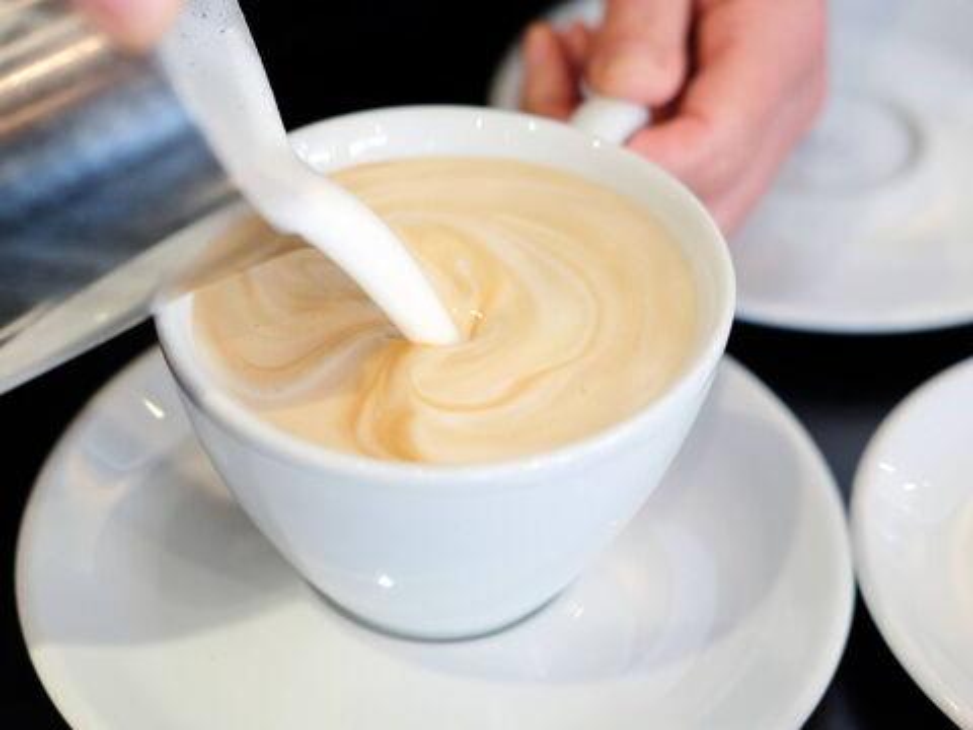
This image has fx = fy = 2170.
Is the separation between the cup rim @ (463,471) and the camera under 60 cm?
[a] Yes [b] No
[a]

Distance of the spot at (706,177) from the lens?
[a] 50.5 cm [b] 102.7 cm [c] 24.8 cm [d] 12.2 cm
[a]

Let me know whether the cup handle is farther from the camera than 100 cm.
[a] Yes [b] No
[b]

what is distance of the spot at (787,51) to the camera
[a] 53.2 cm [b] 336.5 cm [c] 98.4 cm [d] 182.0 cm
[a]

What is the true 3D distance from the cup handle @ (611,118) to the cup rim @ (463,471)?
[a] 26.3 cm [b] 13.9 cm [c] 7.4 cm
[b]

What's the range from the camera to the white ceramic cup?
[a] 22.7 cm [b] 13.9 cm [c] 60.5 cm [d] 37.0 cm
[d]

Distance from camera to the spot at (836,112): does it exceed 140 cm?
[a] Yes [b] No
[b]

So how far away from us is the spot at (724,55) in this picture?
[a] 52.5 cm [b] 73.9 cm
[a]

